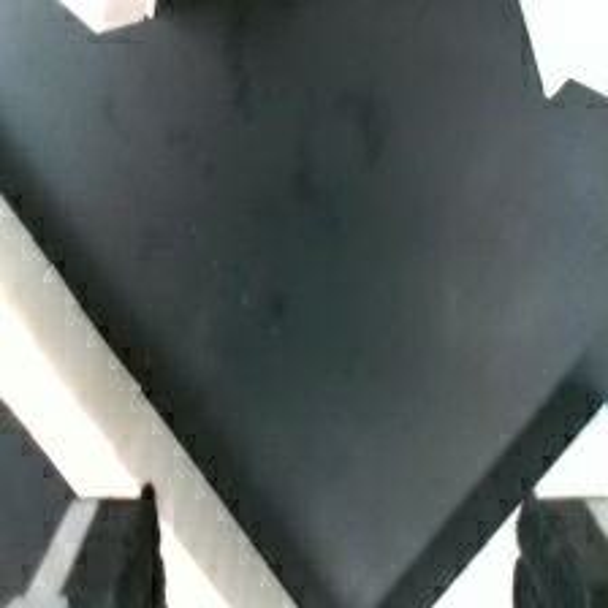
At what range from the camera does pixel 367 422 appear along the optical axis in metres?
0.204

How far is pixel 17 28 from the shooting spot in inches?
6.82

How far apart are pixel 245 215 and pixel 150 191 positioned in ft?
0.135

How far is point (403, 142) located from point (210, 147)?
80mm

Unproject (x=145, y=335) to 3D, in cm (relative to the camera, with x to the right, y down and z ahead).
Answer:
(-7.6, 0.9, 20.0)

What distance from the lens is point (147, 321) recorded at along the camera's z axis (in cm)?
19.9

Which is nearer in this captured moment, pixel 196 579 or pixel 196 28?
pixel 196 28

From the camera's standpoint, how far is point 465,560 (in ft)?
0.718

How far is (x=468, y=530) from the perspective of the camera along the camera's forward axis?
0.214 metres

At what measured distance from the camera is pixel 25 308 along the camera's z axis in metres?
0.176

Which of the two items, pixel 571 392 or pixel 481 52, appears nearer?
pixel 481 52

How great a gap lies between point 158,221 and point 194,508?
77mm

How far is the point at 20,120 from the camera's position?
181mm

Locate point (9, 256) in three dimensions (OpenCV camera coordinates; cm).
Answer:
(-12.5, -1.0, 17.9)

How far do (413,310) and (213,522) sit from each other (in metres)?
0.111

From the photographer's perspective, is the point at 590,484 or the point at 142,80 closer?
the point at 142,80

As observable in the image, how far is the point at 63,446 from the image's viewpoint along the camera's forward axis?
0.589ft

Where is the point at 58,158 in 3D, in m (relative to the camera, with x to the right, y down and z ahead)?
(-0.107, -0.034, 0.184)

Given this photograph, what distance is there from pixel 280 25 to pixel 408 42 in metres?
0.050

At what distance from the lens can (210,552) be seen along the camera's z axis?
0.653 feet

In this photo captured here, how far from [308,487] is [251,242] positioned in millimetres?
76
